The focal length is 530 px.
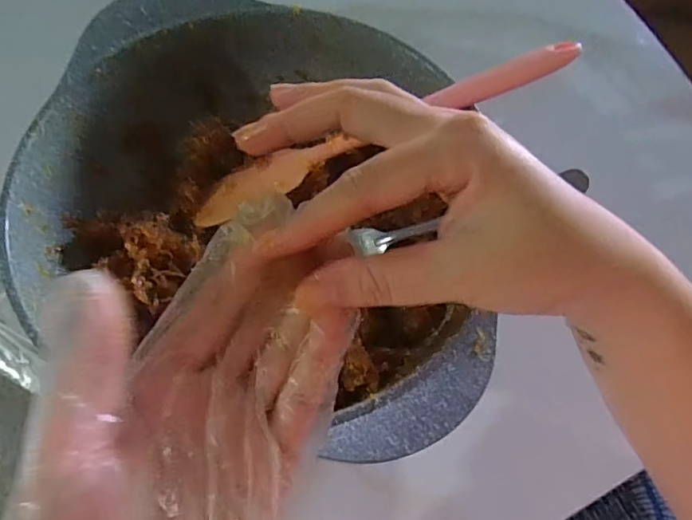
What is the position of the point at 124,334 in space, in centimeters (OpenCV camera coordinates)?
(-7.6, 2.6, 18.0)

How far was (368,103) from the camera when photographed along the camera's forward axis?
20.3cm

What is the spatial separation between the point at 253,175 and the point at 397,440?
0.637 feet

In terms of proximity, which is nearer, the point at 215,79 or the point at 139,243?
the point at 139,243

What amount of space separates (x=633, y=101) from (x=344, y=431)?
1.280 feet

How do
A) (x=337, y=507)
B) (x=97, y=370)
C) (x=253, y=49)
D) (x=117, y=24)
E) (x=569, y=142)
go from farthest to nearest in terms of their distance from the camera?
(x=569, y=142) > (x=253, y=49) > (x=117, y=24) > (x=337, y=507) > (x=97, y=370)

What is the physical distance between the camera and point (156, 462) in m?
0.17

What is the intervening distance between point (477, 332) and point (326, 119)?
0.435 feet

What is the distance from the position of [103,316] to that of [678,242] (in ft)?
1.36

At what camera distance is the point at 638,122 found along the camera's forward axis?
44.5cm

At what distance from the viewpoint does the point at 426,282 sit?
18.3 cm

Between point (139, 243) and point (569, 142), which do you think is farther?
point (569, 142)

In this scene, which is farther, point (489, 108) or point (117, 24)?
point (489, 108)

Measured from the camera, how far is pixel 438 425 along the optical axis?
0.24 meters

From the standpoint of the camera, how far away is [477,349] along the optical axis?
26.1cm

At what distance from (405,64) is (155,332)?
26.1 centimetres

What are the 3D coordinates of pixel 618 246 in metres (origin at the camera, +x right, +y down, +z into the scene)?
(0.097, -0.005, 0.187)

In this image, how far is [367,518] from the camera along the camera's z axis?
1.019 ft

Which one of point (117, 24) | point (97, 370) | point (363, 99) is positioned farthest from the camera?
point (117, 24)

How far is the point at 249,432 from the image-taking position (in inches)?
7.24

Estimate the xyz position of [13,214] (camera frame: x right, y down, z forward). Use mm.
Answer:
(-186, -26, 294)

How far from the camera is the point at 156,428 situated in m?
0.18

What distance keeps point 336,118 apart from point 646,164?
33.5 cm
